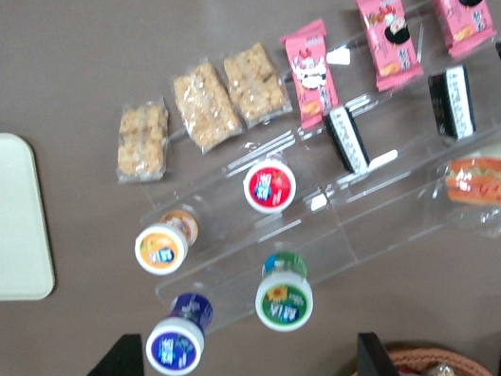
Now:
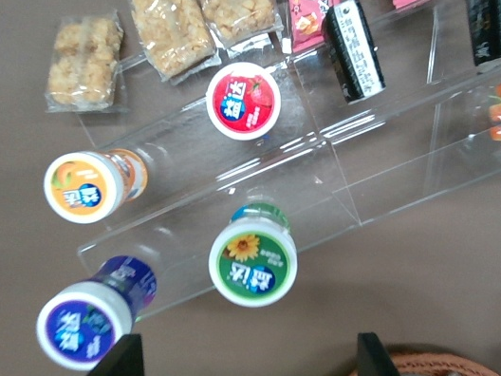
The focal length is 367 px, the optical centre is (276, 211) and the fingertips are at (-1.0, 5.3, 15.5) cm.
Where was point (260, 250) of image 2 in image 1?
[288, 294]
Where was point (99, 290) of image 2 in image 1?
[183, 323]
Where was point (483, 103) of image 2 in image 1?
[443, 172]
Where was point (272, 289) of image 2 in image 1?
[298, 318]
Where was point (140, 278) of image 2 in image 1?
[203, 309]
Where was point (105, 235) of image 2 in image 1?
[174, 279]
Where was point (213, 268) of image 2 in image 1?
[259, 307]
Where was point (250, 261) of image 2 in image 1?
[283, 301]
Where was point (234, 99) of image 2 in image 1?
[263, 186]
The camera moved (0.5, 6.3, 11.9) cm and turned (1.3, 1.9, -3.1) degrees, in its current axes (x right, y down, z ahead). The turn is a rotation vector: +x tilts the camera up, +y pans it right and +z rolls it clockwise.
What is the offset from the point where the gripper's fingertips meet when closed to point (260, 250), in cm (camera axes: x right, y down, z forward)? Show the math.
In image 1: (288, 294)
Lens distortion: small
Corrected for the turn = (288, 294) rotated by (-1.3, -1.9, 3.1) degrees = (271, 303)
Disparity in y = 303 - 250 = 53 px
Pixels from centre = 303 - 211 = 92 px
Depth = (focal length · move down - pixels from centre · move ahead) / disparity = (367 · 6.3 - 92 · 11.9) / 53 = (2312.1 - 1094.8) / 53 = 1217.3 / 53 = 23.0 cm
Right of the camera = (x - centre x) · depth / focal length = (260 - 276) · 23.0 / 367 = -1.0 cm
Down from the camera = (y - centre y) · depth / focal length = (250 - 211) · 23.0 / 367 = 2.4 cm
From the fingertips = (right, down, depth) - fingertips = (-1.0, 2.4, 23.0) - (-1.0, 5.3, 15.5) = (0.0, -2.9, 7.5) cm
Between the fingers? no
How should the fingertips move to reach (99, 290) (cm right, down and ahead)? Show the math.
In image 1: (183, 323)
Lens distortion: small
Corrected for the turn = (183, 323) rotated by (-1.3, -1.9, 3.1) degrees = (163, 328)
Disparity in x = 163 - 99 = 64 px
Pixels from centre = 163 - 276 = -113 px
Depth = (focal length · move right - pixels from centre · move ahead) / disparity = (367 · 0.5 - (-113) · 11.9) / 64 = (183.5 - (-1344.7)) / 64 = 1528.2 / 64 = 23.9 cm
Right of the camera = (x - centre x) · depth / focal length = (99 - 276) · 23.9 / 367 = -11.5 cm
Down from the camera = (y - centre y) · depth / focal length = (290 - 211) · 23.9 / 367 = 5.1 cm
From the fingertips = (right, down, depth) - fingertips = (-11.5, 5.1, 23.9) - (-1.0, 5.3, 15.5) = (-10.5, -0.2, 8.4) cm
Between the fingers? no
